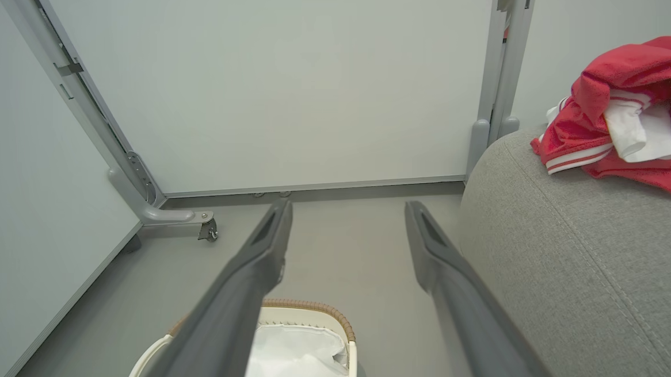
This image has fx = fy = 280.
Prompt: i need the depth for the spot at pixel (113, 151)
Give it in millimetres. No need to be exact. Format: JSON
Response: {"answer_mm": 781}

Prompt: Let me know whether the spot at pixel (590, 26) is farther from the camera than 380 millimetres. Format: JSON
Response: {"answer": true}

Prompt: distance from camera to the spot at pixel (203, 80)? Give it in millimetres. No need to be exact. Format: JSON
Response: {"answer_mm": 686}

Prompt: Depth check: which is nearer the camera, the spot at pixel (291, 338) or the spot at pixel (580, 295)? Format: JSON
Response: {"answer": "spot at pixel (580, 295)"}

Prompt: Range to the spot at pixel (428, 76)? Give it in millimetres. No need to be exact. Format: JSON
Response: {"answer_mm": 631}

Prompt: Would the spot at pixel (115, 119) be more than 300 millimetres from the camera in this shot? Format: JSON
Response: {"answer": true}

